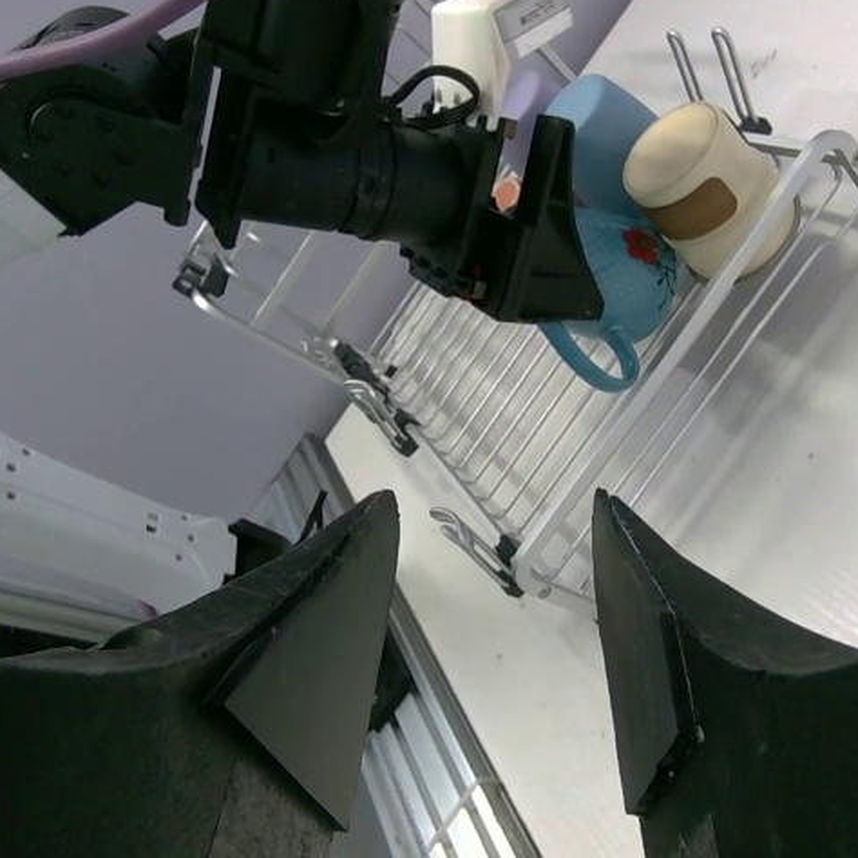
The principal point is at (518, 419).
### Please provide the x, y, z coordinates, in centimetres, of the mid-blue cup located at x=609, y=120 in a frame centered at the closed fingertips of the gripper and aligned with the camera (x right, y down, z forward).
6.0, -19.9, 27.8

